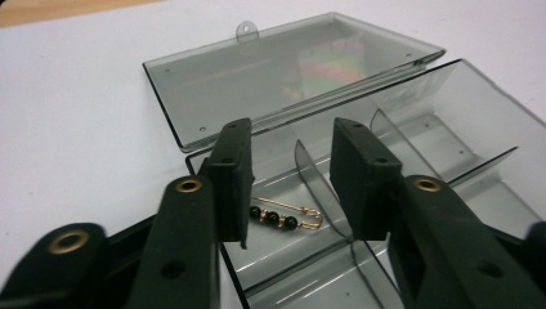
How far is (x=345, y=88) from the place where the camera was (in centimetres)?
16.3

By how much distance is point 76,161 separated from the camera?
0.176 meters

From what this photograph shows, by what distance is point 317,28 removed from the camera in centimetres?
26.8

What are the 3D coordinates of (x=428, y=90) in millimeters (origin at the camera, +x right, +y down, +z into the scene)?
(110, -44, 194)

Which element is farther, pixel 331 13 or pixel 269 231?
pixel 331 13

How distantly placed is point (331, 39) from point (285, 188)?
0.542ft

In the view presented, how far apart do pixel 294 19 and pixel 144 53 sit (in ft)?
0.477

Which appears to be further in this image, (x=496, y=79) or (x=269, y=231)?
(x=496, y=79)

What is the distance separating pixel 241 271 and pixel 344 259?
0.180ft

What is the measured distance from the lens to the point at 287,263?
0.481 ft

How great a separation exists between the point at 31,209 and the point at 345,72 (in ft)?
0.775

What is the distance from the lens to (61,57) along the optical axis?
232 mm

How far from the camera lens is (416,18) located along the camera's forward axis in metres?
0.291

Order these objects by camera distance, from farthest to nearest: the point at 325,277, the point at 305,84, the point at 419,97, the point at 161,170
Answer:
the point at 305,84
the point at 419,97
the point at 161,170
the point at 325,277

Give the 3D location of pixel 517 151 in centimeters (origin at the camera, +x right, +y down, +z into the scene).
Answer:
(14.9, -0.2, 16.8)

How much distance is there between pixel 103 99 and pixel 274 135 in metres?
0.143

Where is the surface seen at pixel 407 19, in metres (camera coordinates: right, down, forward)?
(0.142, -0.140, 0.289)

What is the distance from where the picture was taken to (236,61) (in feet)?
0.772

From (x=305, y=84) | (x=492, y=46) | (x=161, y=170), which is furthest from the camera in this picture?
(x=492, y=46)

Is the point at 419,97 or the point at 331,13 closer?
the point at 419,97

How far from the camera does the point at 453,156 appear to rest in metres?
0.191

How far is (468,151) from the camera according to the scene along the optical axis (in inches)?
7.63

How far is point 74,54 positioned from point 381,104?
0.250 metres
